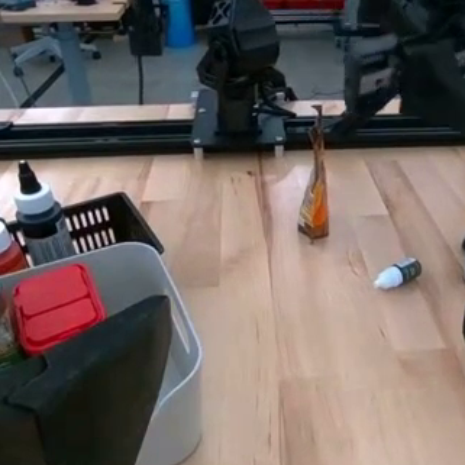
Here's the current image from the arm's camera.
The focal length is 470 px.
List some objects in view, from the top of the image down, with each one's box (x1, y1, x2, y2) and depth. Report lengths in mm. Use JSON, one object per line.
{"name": "orange snack pouch", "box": [298, 106, 329, 242], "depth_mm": 460}
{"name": "black dropper bottle", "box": [14, 161, 75, 265], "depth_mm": 370}
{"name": "small white glue bottle", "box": [374, 258, 422, 290], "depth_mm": 420}
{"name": "red plastic bin", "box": [13, 264, 106, 356], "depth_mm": 281}

